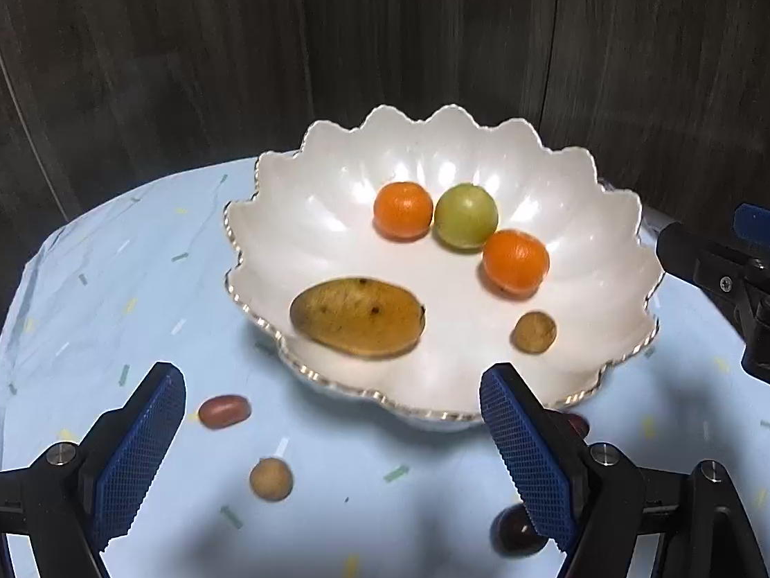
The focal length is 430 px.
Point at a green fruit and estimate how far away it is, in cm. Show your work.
Position in the image: (464, 215)
Endpoints: (460, 252), (471, 184)
Span in the image = √((471 − 460)² + (252 − 184)²) = 69 px
Real span ≈ 5.0 cm
Distance = focal length × real span ÷ span in the image = 430 × 5.0 ÷ 69 = 31.2 cm
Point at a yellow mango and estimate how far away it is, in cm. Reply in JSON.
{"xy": [359, 318], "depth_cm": 21.7}
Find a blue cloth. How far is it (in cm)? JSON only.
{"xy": [95, 281], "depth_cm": 31.6}
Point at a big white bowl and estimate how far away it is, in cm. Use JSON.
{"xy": [267, 226], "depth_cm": 28.8}
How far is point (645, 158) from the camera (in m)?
0.383
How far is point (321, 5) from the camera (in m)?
0.565
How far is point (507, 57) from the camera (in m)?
0.437
